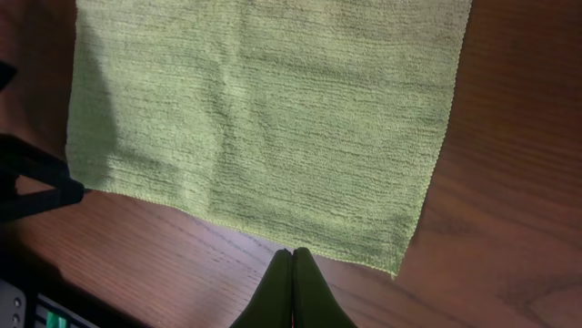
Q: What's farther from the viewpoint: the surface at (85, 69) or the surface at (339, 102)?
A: surface at (85, 69)
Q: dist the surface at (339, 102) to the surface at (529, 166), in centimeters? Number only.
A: 12.3
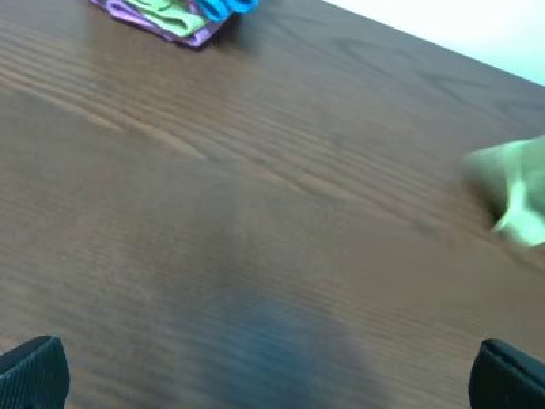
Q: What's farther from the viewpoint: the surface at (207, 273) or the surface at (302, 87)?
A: surface at (302, 87)
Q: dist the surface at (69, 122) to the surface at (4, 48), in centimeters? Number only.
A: 9.2
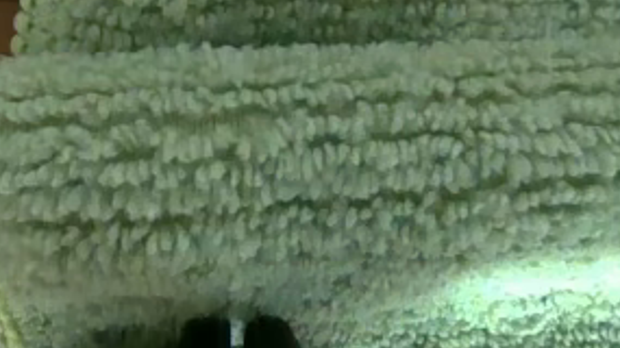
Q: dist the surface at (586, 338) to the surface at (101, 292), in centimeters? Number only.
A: 6.8
